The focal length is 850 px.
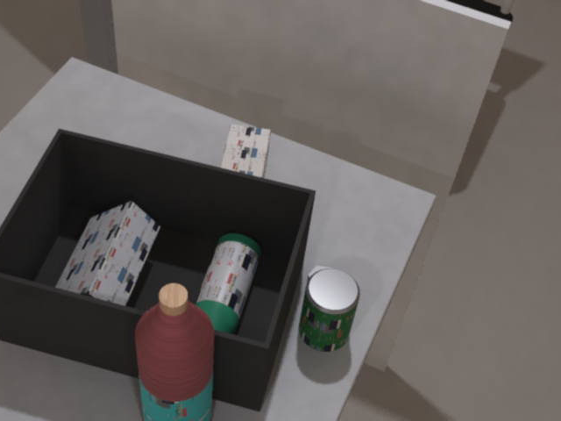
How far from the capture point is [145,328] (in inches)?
36.04

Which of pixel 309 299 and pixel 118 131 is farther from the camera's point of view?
pixel 118 131

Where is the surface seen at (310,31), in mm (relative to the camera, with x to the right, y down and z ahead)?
(53, -315, 1487)

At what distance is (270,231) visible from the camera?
4.125 feet

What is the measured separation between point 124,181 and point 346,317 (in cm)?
38.9

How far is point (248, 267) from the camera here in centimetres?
121.8

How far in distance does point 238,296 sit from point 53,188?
0.315m

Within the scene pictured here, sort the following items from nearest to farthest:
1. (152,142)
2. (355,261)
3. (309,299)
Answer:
(309,299) → (355,261) → (152,142)

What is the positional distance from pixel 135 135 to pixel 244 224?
1.007ft

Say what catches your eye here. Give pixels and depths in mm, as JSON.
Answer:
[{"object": "can", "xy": [328, 310], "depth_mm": 1124}, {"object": "bottle", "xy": [229, 281], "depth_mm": 1188}, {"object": "box", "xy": [110, 254], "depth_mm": 1154}]

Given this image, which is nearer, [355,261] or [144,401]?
[144,401]

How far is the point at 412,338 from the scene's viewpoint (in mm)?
2249

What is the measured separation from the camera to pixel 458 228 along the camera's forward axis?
2497 mm

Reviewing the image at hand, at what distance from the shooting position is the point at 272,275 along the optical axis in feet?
4.199

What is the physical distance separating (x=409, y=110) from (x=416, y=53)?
0.418 feet

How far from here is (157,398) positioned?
0.976 m

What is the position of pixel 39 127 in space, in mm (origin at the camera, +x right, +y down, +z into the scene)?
(-413, -142, 1438)

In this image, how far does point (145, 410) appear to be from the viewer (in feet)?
3.392
